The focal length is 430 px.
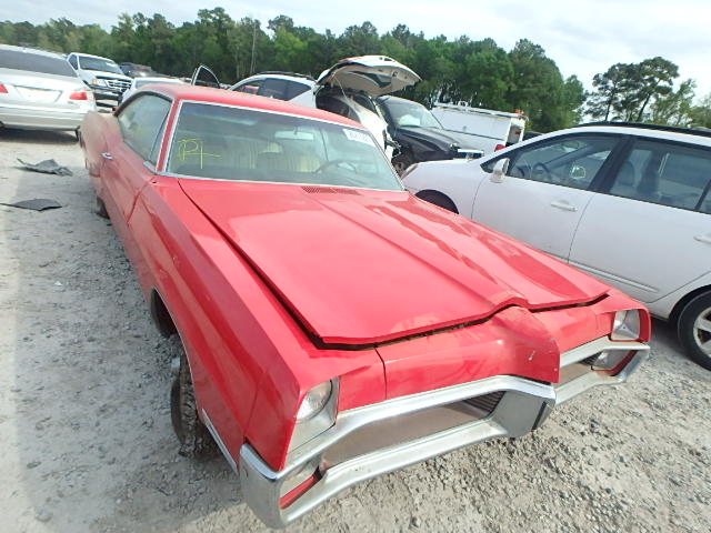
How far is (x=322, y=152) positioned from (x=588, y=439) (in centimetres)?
235

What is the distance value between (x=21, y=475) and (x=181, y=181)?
1.46m

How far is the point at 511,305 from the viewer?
1.67 m

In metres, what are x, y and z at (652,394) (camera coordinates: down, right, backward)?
(0.83, 1.92, -2.78)

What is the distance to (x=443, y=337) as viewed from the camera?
4.68ft

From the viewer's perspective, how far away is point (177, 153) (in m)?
2.42

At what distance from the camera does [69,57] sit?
15.5 m

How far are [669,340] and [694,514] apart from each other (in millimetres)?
1971

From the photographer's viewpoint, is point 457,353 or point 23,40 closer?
point 457,353

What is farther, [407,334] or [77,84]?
[77,84]

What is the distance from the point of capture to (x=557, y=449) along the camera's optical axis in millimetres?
2195

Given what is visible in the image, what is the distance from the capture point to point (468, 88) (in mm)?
39969

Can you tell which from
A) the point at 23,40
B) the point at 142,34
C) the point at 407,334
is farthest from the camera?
the point at 23,40

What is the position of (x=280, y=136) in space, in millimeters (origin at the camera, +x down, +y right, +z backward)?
(-849, -488, -2797)

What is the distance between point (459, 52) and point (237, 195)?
1815 inches

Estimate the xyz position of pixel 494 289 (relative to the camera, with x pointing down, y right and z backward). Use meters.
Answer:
(0.09, 0.56, -1.71)

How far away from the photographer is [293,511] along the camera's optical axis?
1199 mm

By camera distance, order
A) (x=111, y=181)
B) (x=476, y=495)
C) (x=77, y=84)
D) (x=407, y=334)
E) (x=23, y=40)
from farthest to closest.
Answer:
(x=23, y=40) > (x=77, y=84) > (x=111, y=181) > (x=476, y=495) > (x=407, y=334)

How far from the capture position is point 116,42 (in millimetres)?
62906

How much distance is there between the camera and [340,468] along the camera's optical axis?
51.2 inches

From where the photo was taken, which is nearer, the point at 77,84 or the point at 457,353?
the point at 457,353

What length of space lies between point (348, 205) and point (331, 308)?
116cm

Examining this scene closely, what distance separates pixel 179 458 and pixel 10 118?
22.4ft
